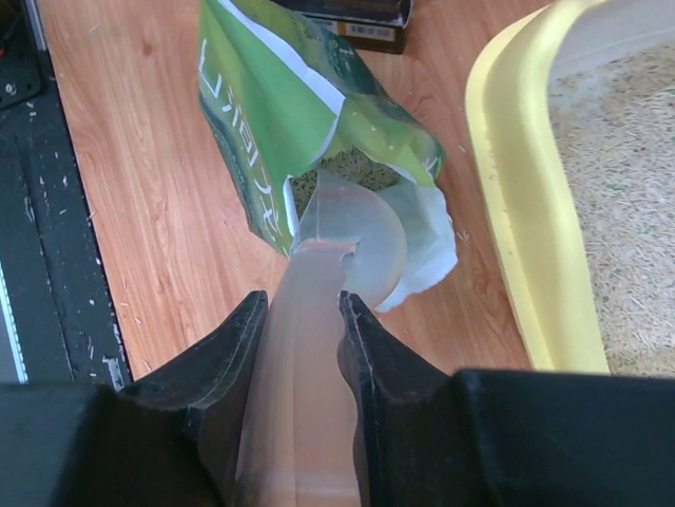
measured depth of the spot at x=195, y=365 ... 85 mm
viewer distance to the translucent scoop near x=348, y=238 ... 174 mm
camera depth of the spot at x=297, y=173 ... 192 mm
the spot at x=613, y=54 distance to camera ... 413 mm
